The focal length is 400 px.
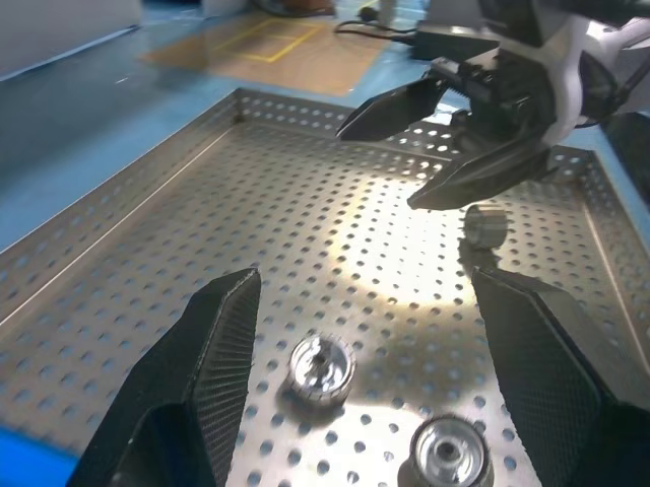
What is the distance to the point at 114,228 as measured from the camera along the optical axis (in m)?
0.317

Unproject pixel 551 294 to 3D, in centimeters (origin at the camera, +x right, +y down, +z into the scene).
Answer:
(4.4, 0.9, 7.7)

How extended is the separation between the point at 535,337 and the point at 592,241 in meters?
0.313

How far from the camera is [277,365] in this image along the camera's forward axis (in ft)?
0.763

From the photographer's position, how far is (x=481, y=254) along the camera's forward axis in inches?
12.32

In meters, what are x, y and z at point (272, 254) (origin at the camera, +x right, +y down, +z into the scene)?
(-0.040, 0.005, 0.307)

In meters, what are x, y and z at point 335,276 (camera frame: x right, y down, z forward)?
(0.008, 0.021, 0.291)

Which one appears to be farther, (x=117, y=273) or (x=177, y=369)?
(x=117, y=273)

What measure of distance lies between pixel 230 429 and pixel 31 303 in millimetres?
252

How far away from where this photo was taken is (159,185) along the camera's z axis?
0.365 meters

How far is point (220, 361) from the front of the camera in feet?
0.239

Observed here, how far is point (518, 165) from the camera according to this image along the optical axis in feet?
0.688

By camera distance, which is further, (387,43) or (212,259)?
(387,43)

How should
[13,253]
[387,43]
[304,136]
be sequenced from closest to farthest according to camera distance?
[13,253], [304,136], [387,43]

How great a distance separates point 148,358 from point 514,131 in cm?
22.6

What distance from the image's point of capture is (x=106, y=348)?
23.6cm

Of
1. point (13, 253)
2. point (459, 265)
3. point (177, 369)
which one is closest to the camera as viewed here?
point (177, 369)

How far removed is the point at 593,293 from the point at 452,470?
180 millimetres

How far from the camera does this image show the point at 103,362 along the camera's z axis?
0.229m

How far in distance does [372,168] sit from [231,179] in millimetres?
143

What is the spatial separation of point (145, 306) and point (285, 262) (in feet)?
0.332

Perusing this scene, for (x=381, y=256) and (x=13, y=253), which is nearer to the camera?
(x=13, y=253)

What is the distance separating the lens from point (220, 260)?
11.82 inches
